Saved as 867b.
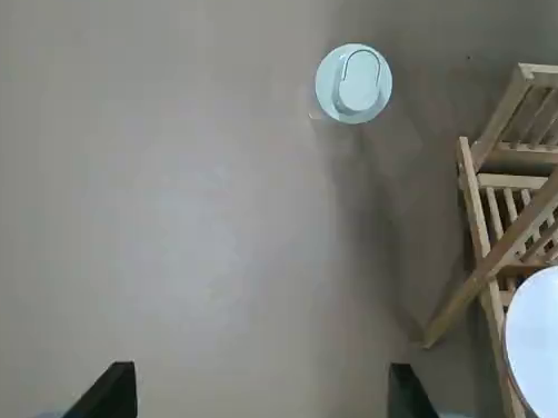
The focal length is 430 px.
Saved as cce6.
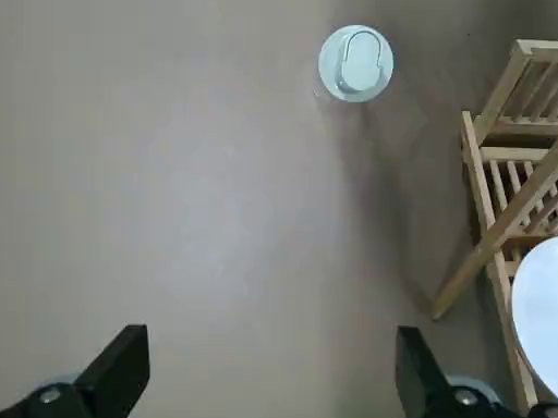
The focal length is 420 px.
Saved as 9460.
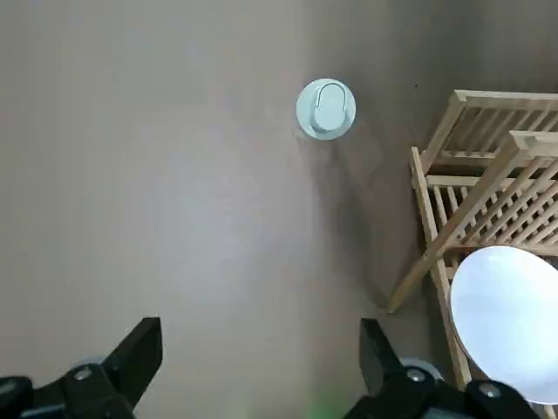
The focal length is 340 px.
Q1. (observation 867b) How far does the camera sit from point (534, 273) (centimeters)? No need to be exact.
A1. The camera is 45 centimetres from point (534, 273).

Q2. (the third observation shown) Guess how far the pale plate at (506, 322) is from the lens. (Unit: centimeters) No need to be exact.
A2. Around 43 centimetres.

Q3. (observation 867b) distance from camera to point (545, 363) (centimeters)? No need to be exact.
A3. Looks like 41 centimetres.

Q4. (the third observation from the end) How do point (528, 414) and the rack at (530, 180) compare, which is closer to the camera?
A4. Point (528, 414).

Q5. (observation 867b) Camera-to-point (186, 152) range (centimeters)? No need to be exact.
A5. Looks like 57 centimetres.

